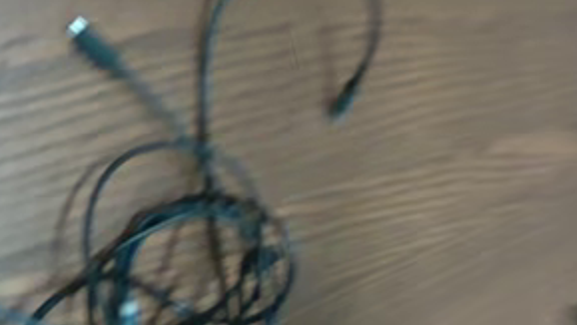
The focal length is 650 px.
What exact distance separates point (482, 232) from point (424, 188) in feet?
0.352

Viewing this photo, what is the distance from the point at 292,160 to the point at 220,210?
7.7cm

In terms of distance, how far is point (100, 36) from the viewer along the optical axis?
0.356 metres

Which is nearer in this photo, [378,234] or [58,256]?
[58,256]

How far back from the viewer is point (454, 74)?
2.030 feet

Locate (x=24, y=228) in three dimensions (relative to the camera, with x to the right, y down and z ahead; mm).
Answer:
(-136, 33, 318)

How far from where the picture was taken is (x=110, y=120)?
14.15 inches

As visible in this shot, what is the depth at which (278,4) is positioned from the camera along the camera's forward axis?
460 millimetres

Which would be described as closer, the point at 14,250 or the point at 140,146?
the point at 14,250

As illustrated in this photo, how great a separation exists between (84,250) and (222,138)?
0.121 m

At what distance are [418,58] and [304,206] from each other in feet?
0.601

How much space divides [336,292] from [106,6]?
26.7 cm

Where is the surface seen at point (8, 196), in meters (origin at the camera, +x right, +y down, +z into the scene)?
(-0.142, 0.016, 0.312)

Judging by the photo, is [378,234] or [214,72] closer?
[214,72]

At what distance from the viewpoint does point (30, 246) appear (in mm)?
319

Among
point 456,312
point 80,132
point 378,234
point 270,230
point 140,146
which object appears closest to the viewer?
point 80,132

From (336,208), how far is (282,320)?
96 mm

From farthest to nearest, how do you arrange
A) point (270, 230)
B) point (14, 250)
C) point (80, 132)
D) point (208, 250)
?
point (270, 230)
point (208, 250)
point (80, 132)
point (14, 250)

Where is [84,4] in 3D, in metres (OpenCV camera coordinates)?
(-0.111, -0.086, 0.350)

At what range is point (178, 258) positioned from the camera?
0.390 meters

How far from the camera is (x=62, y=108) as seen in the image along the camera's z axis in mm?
337

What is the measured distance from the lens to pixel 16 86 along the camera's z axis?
0.319 m

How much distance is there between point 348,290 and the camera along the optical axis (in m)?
0.507
